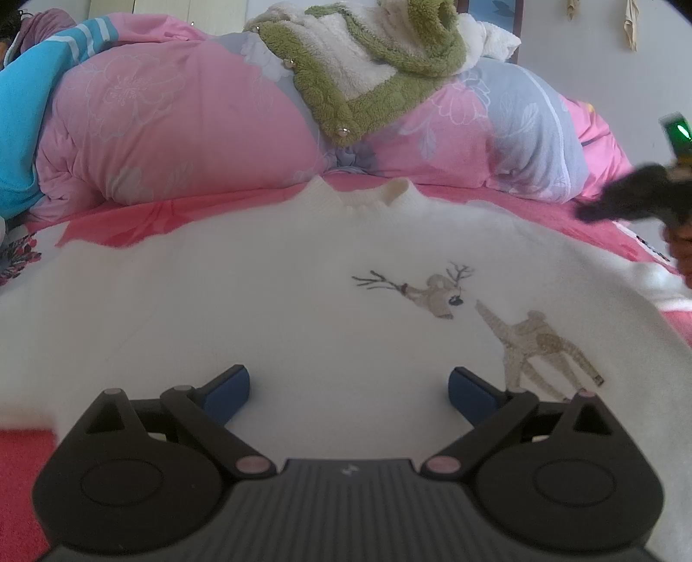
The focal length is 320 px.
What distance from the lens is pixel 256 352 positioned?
0.553ft

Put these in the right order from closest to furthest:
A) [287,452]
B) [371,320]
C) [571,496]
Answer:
[571,496]
[287,452]
[371,320]

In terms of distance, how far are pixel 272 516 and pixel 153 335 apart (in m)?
0.159

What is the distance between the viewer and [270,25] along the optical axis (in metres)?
0.345

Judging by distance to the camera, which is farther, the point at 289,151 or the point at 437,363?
the point at 289,151

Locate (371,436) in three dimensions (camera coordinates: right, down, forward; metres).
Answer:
(0.010, 0.062, 0.135)

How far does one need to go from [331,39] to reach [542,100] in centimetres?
37.0

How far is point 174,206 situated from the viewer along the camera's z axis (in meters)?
0.323

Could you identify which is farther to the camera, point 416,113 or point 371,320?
point 416,113

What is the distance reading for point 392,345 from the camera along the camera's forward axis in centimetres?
18.6

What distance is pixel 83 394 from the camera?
0.409ft

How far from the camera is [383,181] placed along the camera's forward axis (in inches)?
18.49

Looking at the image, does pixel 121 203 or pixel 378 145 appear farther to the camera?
pixel 378 145

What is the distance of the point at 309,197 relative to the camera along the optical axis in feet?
1.073

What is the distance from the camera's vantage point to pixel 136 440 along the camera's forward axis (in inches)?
2.37

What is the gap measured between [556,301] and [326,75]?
380mm

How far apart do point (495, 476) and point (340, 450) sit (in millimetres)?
87

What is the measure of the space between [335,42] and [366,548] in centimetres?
49.1

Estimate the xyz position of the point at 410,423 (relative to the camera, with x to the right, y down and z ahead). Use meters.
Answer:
(0.029, 0.060, 0.143)

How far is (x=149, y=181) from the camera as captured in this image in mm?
308

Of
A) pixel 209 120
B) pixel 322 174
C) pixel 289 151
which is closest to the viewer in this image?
pixel 209 120

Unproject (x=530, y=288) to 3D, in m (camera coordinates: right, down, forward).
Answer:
(0.158, -0.008, 0.250)

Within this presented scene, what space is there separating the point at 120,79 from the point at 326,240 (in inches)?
12.99
